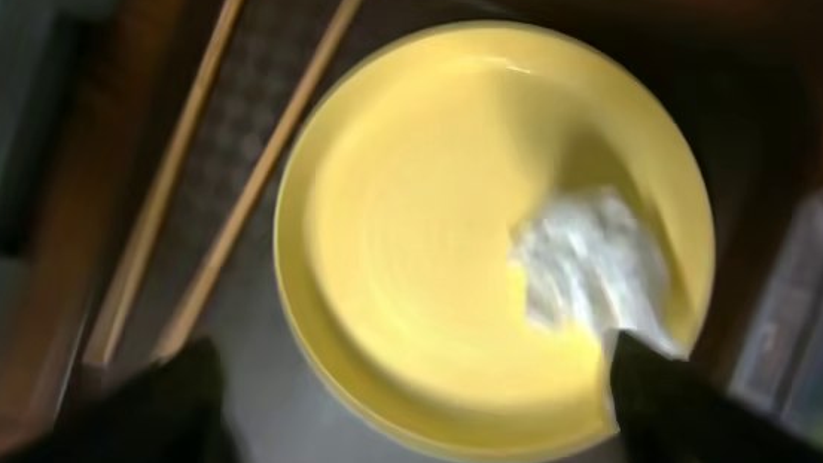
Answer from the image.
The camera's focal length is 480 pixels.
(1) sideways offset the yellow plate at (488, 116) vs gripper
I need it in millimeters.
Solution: right by 37
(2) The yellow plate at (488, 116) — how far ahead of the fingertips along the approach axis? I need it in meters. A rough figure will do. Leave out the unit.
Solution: 0.15
